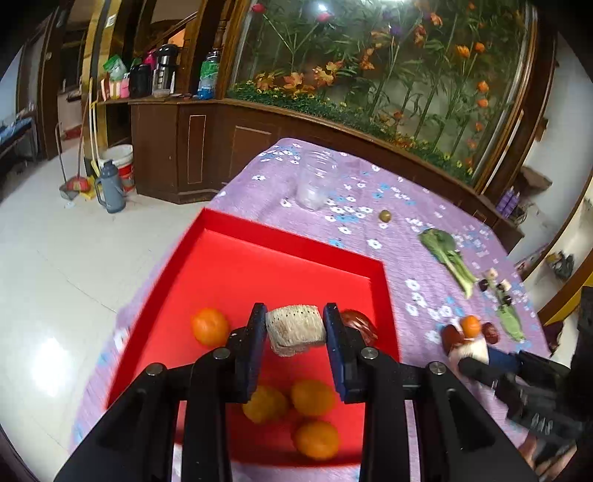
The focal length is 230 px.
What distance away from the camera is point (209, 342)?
0.17 meters

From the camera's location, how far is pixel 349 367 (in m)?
0.07

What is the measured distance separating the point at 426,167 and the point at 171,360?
149.1cm

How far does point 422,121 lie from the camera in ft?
3.58

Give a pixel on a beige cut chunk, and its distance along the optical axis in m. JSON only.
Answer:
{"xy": [297, 328], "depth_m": 0.108}

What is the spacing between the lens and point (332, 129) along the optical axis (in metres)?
1.15

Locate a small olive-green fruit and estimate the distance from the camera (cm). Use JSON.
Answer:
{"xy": [386, 216], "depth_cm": 42.7}

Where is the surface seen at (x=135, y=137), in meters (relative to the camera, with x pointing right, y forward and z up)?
(-1.093, 1.123, 0.765)

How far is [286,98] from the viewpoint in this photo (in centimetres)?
110.8

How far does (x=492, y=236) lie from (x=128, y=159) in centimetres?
210.9

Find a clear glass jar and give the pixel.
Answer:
(315, 182)

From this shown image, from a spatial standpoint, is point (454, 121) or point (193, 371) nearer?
point (193, 371)

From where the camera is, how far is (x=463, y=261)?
42.5 cm

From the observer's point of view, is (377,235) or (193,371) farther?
(377,235)

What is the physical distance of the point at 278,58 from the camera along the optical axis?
3.168ft

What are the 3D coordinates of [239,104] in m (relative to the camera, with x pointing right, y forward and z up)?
(-0.324, 1.091, 0.839)

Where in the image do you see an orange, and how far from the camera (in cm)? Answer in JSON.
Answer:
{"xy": [471, 326], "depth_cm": 25.5}

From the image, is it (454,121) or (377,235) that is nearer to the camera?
(377,235)

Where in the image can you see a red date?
(361, 326)

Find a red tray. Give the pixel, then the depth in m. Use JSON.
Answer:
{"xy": [297, 241], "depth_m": 0.273}

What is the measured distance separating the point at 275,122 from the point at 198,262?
1.19 m

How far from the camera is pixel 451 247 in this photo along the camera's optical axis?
1.334 ft

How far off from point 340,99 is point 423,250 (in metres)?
1.13
